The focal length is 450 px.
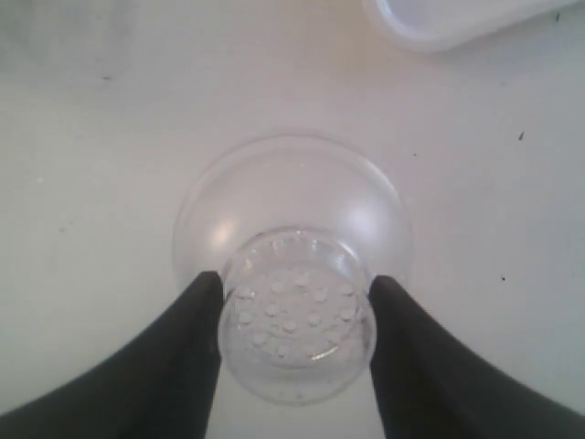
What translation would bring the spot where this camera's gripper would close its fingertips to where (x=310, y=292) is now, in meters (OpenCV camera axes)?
(0.003, -0.013, -0.017)

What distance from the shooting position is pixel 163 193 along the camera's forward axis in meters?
0.250

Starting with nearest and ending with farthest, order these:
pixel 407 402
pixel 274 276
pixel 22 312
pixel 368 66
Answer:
pixel 407 402, pixel 274 276, pixel 368 66, pixel 22 312

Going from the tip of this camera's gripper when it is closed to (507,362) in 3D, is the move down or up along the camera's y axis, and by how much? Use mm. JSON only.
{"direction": "down", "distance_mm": 59}

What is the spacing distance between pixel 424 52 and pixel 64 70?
184mm

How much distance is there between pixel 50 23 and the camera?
0.760ft

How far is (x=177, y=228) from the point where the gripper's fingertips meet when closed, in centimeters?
14.6

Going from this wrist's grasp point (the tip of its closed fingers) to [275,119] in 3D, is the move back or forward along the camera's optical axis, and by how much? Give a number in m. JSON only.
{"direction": "forward", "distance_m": 0.115}

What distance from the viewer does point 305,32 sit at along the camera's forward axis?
0.734ft

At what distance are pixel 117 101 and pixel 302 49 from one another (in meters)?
0.101

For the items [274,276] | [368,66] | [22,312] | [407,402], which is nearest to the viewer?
[407,402]

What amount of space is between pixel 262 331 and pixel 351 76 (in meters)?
0.167

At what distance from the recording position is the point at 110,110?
9.48 inches

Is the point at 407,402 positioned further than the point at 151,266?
No

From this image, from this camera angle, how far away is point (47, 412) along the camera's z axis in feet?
0.210

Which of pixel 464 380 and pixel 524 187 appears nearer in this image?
pixel 464 380

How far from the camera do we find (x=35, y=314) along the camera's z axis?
27.4 cm

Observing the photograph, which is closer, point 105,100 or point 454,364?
point 454,364

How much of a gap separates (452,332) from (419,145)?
0.109 metres

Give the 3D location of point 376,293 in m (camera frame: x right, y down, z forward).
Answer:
(0.021, 0.023, 0.111)

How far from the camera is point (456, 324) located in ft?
0.842

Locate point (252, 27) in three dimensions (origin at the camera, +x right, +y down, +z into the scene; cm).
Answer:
(-1.9, -8.5, 22.5)

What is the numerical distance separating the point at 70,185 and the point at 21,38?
79 millimetres

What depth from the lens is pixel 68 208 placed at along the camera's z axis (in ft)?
0.840

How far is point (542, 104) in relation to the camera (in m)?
0.225

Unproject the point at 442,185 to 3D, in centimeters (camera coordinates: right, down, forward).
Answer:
(8.0, -0.8, 23.8)
